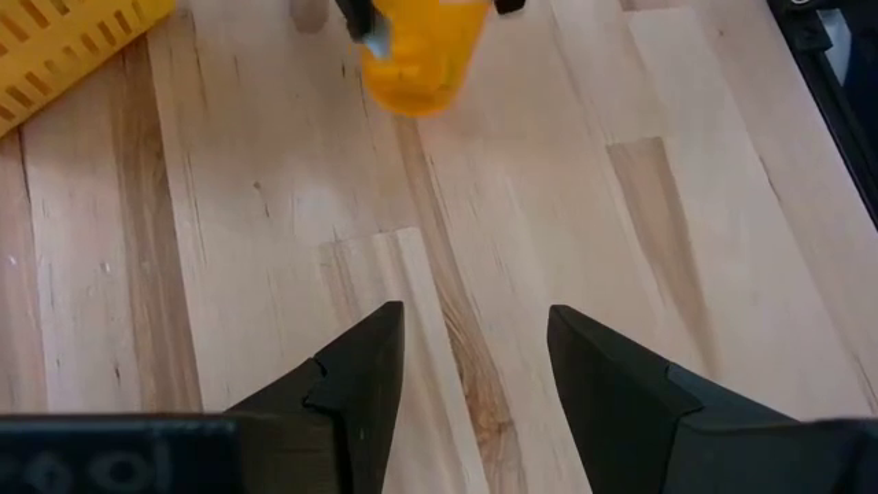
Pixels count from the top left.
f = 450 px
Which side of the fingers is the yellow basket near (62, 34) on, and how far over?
Approximately 13.5 cm to the left.
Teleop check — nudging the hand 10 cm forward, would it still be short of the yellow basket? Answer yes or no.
no
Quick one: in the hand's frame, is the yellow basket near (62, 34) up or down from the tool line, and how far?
It's 7.3 cm up.
